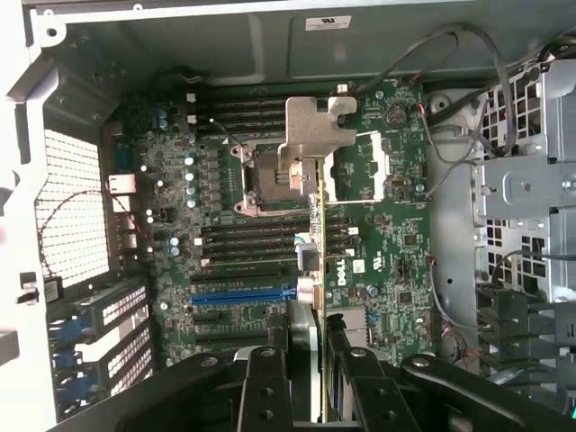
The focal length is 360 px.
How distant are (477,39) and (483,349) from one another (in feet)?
0.855

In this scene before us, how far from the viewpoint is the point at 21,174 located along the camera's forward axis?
0.701 feet

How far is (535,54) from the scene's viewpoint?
0.320 meters

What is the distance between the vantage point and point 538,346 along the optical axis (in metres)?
0.286

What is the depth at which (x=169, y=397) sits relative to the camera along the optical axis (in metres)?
0.083

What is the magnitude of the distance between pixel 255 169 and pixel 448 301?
0.808ft

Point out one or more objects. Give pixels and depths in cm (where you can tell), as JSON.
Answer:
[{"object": "gpu", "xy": [323, 225]}, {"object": "pale bracket", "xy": [319, 121]}, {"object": "motherboard", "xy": [397, 243], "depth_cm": 35.8}, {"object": "processor socket", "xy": [271, 175], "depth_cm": 35.0}]

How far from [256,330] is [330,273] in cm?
9.4

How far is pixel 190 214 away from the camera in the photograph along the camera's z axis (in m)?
0.351

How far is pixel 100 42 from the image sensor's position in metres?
0.244

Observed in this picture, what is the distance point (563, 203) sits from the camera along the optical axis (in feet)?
0.917

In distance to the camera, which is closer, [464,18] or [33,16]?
[33,16]

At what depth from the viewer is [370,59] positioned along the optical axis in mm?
308

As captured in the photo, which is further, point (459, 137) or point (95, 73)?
point (459, 137)

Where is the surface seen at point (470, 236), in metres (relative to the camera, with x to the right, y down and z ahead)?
(0.195, 0.017, 0.374)

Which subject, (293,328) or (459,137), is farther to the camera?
(459,137)

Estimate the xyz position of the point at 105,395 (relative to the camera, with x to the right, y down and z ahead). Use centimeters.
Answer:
(-13.2, 12.7, 25.5)

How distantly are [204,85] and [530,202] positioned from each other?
304mm
